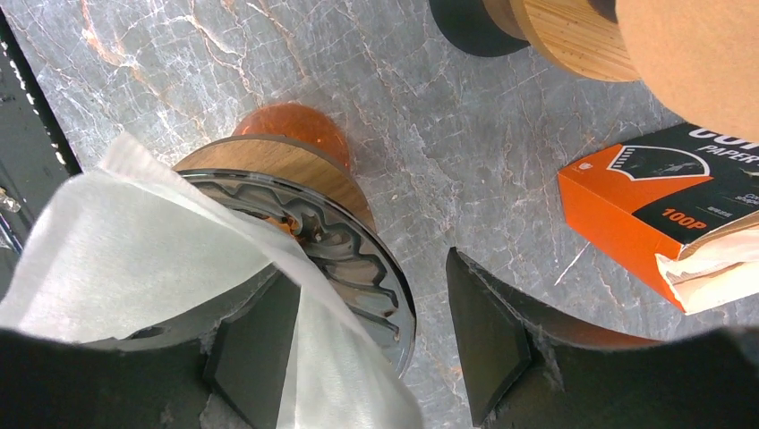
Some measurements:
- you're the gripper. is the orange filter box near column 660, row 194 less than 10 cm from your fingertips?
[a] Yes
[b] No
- [b]
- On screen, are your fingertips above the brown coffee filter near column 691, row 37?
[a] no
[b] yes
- [a]
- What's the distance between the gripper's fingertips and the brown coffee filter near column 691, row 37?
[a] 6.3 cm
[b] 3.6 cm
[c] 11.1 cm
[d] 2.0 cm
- [c]
